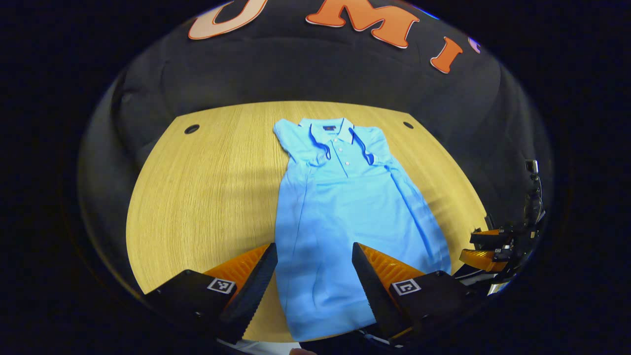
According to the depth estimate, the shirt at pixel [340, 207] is 28.5 centimeters from the camera.
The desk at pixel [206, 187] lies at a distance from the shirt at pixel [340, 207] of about 27.1 centimeters.
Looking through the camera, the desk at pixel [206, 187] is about 26.6 centimeters away.
